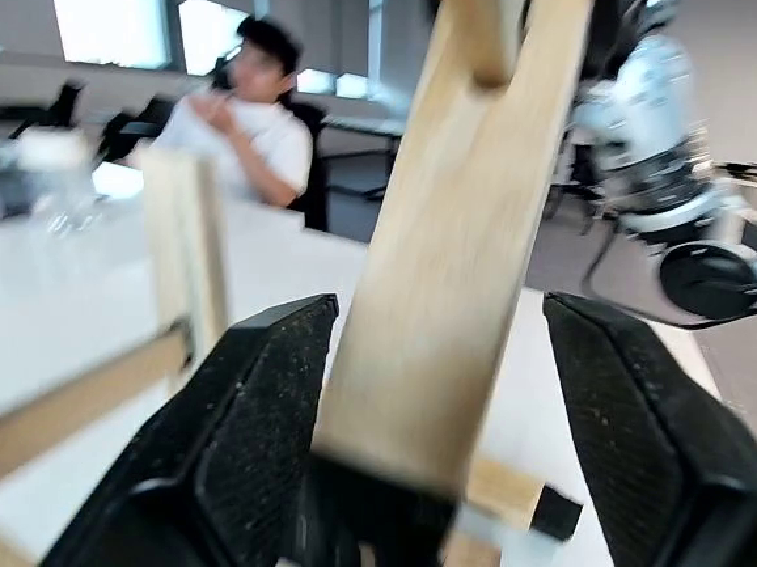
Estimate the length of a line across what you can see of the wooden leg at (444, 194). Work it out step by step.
True size ≈ 4.2 cm
Opposite edges: (391, 179), (539, 221)
Size in pixels = √((539 − 391)² + (221 − 179)²) = 154 px
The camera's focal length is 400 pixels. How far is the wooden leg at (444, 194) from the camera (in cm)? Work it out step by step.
Depth = focal length × true size / size in pixels = 400 × 4.2 / 154 = 10.9 cm
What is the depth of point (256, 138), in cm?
119.0
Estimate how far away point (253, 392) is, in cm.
6.1
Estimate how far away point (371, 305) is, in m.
0.104
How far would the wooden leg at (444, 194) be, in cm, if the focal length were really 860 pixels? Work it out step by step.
Depth = focal length × true size / size in pixels = 860 × 4.2 / 154 = 23.5 cm
